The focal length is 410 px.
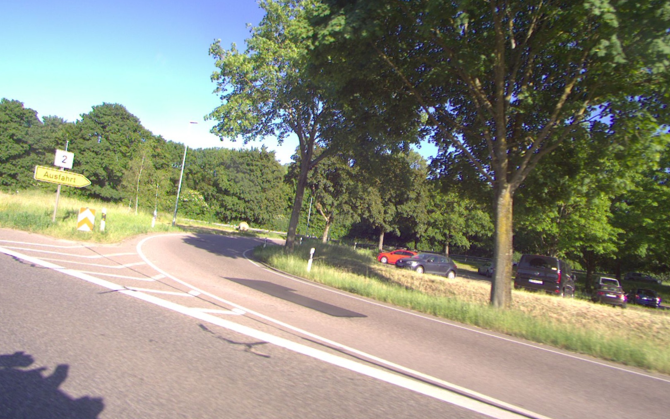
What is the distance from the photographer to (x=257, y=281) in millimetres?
11849

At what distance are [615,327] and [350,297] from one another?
6.96m

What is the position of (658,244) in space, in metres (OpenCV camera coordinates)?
(22.43, 2.37, 28.39)

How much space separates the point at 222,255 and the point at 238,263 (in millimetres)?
2721

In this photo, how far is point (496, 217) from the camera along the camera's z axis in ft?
37.0

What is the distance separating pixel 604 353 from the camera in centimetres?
794

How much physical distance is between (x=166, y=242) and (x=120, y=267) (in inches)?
449

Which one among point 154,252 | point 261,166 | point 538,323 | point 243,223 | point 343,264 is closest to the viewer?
point 538,323

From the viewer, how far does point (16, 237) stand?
12.9 meters

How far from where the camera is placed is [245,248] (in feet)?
97.4

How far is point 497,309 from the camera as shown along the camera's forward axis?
1056cm

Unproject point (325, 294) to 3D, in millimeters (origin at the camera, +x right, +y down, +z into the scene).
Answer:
(-267, 2335, 11585)

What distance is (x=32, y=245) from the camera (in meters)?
11.4

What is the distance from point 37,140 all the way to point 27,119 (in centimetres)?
341

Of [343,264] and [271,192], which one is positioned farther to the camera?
[271,192]

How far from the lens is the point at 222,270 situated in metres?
13.3

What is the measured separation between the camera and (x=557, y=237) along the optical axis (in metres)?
30.0

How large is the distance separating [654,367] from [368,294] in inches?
276

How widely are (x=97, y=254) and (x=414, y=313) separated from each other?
354 inches

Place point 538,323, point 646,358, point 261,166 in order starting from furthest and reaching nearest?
point 261,166
point 538,323
point 646,358

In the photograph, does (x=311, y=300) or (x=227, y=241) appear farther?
(x=227, y=241)

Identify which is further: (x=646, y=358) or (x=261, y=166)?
(x=261, y=166)

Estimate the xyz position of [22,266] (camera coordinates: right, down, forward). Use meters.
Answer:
(-6.26, 1.11, 8.11)
